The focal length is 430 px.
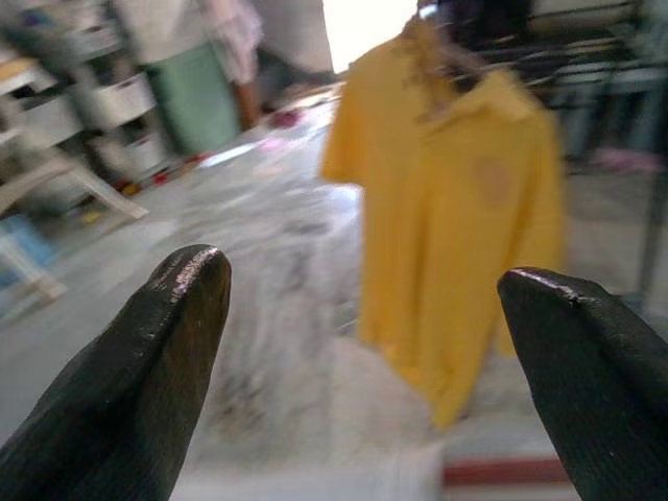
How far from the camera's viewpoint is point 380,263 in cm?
82.2

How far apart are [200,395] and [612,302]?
0.08 metres

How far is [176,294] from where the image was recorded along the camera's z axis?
0.246 feet

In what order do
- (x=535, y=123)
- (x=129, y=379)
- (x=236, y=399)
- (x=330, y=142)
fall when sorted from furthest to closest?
1. (x=236, y=399)
2. (x=330, y=142)
3. (x=535, y=123)
4. (x=129, y=379)

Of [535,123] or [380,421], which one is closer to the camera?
[535,123]

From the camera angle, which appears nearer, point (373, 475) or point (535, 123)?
point (535, 123)

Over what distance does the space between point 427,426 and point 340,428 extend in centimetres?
18.8

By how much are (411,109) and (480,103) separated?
0.14 meters

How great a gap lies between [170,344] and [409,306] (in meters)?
0.71

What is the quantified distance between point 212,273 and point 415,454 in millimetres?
904

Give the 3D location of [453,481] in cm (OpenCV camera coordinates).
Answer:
(22.2, 45.2, 82.1)

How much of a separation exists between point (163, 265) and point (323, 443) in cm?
92.3

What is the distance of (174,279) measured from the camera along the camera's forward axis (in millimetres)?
79

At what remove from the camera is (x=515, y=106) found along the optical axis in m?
0.45

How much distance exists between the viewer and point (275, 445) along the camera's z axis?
92.2 centimetres

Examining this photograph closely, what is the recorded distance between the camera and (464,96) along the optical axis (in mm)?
491

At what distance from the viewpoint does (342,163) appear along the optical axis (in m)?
0.81

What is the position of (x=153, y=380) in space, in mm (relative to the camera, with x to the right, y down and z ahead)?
(-28, 20, 63)

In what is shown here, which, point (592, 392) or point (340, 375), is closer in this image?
point (592, 392)

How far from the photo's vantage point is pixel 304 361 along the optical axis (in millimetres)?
1091

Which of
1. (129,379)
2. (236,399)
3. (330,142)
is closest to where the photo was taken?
(129,379)

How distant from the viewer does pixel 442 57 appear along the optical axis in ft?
1.73

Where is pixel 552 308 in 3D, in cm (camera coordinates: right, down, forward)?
(4.0, 1.1, 8.0)
